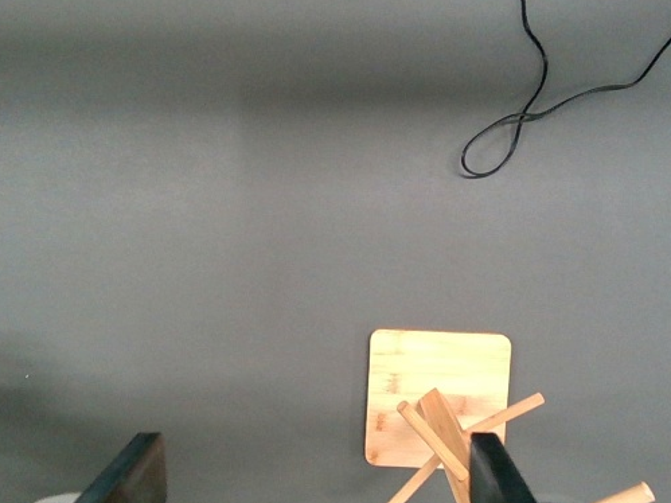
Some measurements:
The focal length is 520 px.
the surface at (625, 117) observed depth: 59.0 centimeters
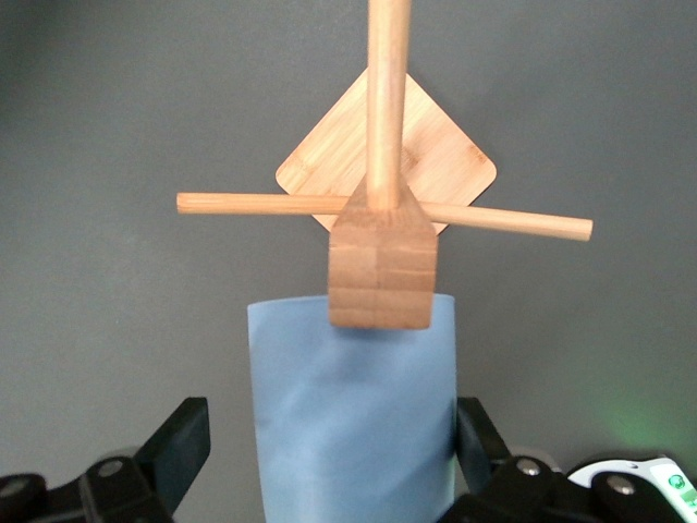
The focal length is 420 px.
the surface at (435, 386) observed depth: 13.7 centimeters
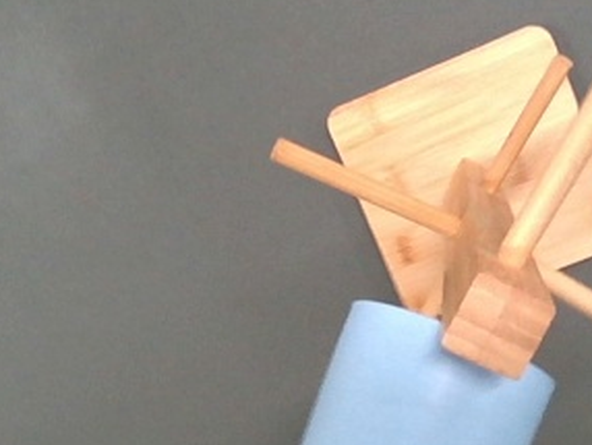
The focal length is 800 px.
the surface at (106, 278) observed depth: 61.0 centimeters
